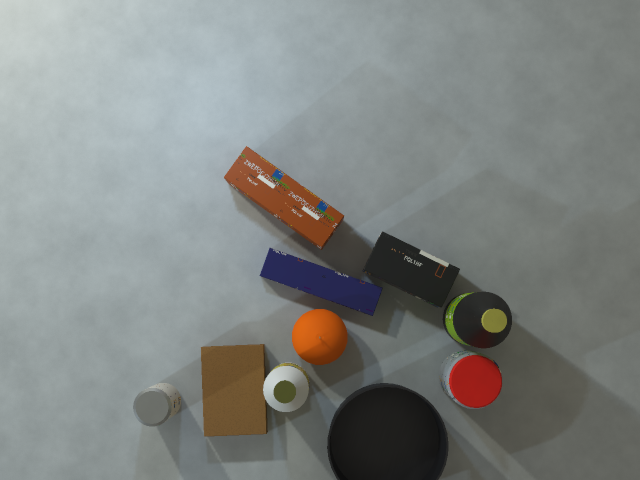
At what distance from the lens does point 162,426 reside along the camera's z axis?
1965 millimetres

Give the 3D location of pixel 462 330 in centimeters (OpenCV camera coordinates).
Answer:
(18.9, 12.0, 177.5)

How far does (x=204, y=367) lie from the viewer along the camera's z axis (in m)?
1.933

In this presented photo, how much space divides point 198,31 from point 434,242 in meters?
0.472

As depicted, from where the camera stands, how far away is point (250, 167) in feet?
6.201

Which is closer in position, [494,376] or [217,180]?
[494,376]

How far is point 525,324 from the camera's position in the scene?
1972 mm

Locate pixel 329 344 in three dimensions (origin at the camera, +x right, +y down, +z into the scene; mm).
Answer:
(14, 148, 1898)

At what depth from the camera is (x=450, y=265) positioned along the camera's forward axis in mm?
1900

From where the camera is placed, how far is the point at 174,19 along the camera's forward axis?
199.6 centimetres

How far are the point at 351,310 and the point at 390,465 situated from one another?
9.21 inches

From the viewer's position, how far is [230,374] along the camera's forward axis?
1.932m

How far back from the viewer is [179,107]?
1.989 m

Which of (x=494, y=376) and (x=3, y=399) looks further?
(x=3, y=399)

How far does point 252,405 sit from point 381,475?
0.217 m

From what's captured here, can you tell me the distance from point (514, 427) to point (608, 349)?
180mm
